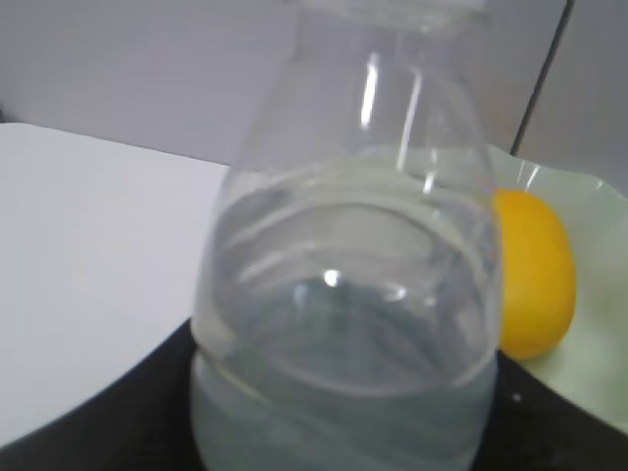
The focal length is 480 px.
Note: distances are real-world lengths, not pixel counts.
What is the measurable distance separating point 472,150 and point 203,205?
19.4 cm

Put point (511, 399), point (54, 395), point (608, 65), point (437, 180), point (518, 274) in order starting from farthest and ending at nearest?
point (437, 180), point (608, 65), point (518, 274), point (54, 395), point (511, 399)

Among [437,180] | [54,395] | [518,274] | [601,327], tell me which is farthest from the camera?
[437,180]

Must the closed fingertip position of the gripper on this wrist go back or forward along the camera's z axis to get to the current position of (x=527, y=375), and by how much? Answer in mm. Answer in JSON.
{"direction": "back", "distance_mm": 32}

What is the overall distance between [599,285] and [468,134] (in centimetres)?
13.0

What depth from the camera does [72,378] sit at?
0.697ft

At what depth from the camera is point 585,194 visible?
297mm

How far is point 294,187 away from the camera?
1.119ft

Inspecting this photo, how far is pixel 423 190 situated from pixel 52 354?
24.3 centimetres

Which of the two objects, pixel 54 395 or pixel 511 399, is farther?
pixel 54 395

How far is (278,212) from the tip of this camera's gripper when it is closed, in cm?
19.8

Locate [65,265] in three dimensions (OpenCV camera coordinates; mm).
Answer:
(-138, 26, 270)

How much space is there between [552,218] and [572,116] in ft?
0.274

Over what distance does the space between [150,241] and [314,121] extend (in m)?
0.147

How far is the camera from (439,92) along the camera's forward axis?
0.341 metres

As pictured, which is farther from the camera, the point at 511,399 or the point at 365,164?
the point at 365,164

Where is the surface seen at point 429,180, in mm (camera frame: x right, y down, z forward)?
(82, -27, 346)

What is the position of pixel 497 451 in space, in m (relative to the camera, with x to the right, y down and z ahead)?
(0.030, 0.039, 0.081)

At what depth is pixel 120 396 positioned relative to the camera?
0.081 metres

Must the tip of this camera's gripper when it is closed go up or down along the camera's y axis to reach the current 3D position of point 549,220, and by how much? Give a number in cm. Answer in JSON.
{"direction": "up", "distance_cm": 3.1}

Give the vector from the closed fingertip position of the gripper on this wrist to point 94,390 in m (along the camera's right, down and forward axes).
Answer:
(-0.097, 0.042, 0.089)

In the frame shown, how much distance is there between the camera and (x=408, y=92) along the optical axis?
348 mm

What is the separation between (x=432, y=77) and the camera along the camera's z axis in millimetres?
338

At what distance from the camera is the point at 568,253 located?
0.824 ft

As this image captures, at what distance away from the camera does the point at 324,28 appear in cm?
32.7

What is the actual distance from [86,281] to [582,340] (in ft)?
0.879
